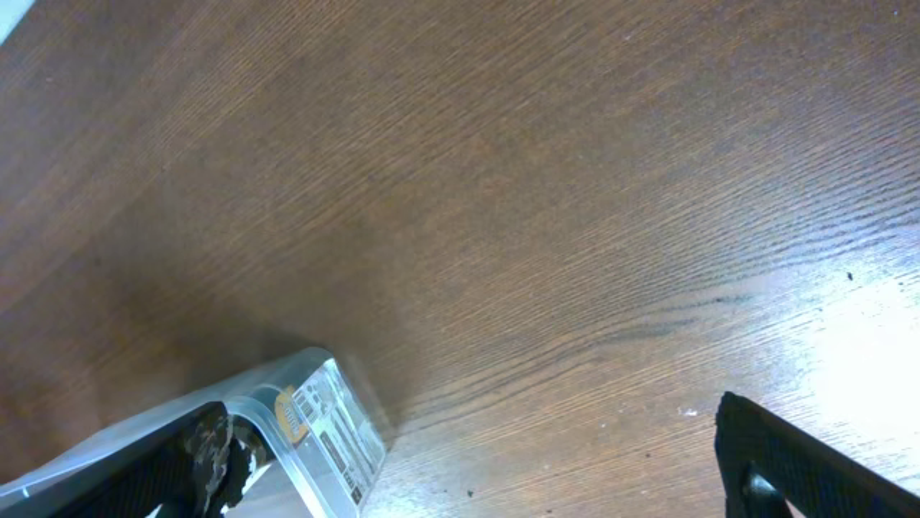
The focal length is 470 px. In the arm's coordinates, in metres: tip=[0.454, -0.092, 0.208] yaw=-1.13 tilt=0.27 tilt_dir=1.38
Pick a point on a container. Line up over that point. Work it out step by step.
Container: pixel (289, 400)
Where the gripper would land: (533, 225)
Error right in the image ≈ -0.144 m
Error up in the image ≈ -0.108 m
Image right, in the arm's axes = (cos(yaw), sin(yaw)) = (cos(-1.13), sin(-1.13)) = (0.427, -0.904)
Image up, in the arm's axes = (-sin(yaw), cos(yaw)) = (0.904, 0.427)
Move = error right · image right + error up · image up = -0.144 · (0.427, -0.904) + (-0.108) · (0.904, 0.427) = (-0.159, 0.084) m
Goal = tip + move = (0.454, -0.092) + (-0.159, 0.084) = (0.295, -0.008) m
Length of the move = √((-0.159)² + 0.084²) = 0.180 m
Lined up to begin with (within 0.02 m)? 0.180 ≥ 0.02, so no
